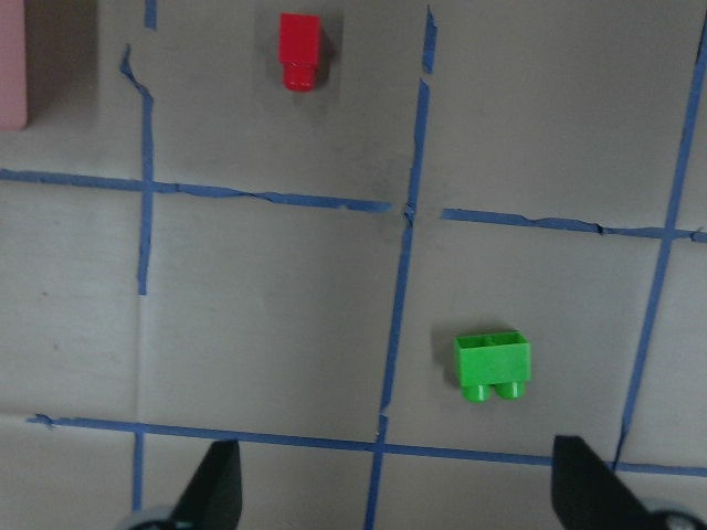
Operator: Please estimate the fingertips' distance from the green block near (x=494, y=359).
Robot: 12.6 in.
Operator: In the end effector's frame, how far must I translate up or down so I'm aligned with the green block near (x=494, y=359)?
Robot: 2.1 in down.
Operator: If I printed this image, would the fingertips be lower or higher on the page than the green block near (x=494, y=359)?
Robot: Lower.
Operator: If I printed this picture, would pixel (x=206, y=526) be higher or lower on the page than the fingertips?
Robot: Lower.
